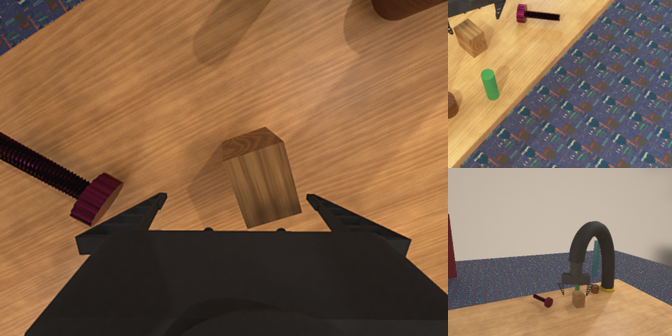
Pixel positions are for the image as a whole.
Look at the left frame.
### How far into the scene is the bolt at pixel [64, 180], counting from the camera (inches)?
Maybe 7.4 inches.

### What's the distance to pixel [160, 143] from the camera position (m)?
I'd say 0.208 meters.

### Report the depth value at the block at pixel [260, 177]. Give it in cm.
Approximately 15.2 centimeters.

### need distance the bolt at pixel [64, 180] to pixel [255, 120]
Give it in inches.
Roughly 7.0 inches.

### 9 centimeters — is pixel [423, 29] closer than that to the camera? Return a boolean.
False

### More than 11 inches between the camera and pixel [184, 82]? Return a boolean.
False

